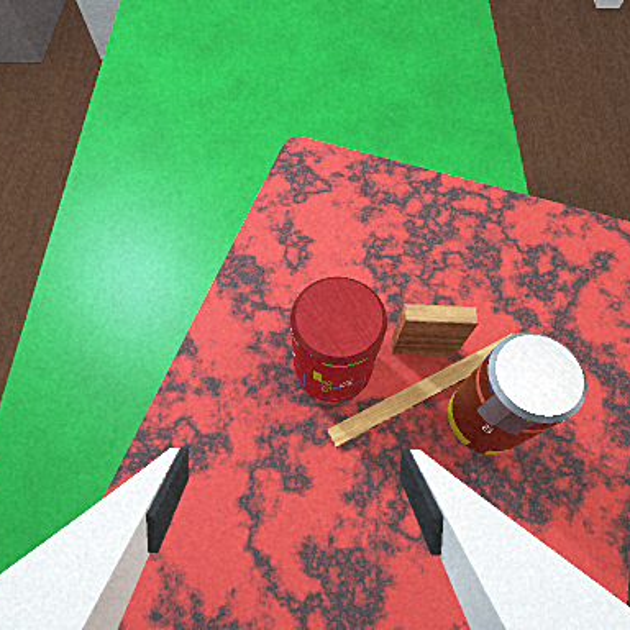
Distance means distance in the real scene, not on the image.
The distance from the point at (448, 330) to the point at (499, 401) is 3.8 inches.
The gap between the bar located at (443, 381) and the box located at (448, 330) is 0.3 inches.
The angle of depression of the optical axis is 64 degrees.
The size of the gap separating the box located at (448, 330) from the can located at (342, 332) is 0.8 inches.
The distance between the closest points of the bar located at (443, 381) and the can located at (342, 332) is 0.6 inches.
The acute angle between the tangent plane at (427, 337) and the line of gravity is 0 degrees.
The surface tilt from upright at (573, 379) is 89 degrees.
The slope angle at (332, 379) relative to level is 90 degrees.
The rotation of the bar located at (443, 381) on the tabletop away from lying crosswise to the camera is 28 degrees.
